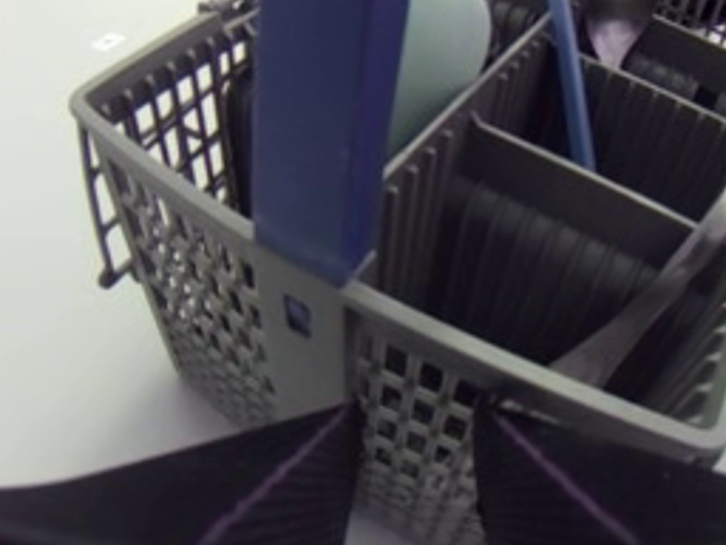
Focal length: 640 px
Q1. For the point at (469, 356) and the point at (89, 421), which is farther from the camera?
A1. point at (89, 421)

Q2. Estimate the distance from the camera to the point at (562, 498). (Unit: metres) No need to be exact. Just the number.
A2. 0.06

Q3. Say which is nearer to the lens: the point at (285, 109) or the point at (545, 41).
A3. point at (285, 109)

Q4. Work out how far the point at (154, 353) is from the point at (469, 356). (Unit: metres) No need to be exact. Just the number.
A4. 0.16

Q5. Determine the additional camera distance of the point at (154, 353) over the point at (341, 208). (Unit: metres) No need to be exact. Just the number.
A5. 0.12

Q6. Taking depth into account, what's the distance between the point at (285, 109) and the point at (89, 421)? (Unit: metres) No need to be exact. Just the number.
A6. 0.16

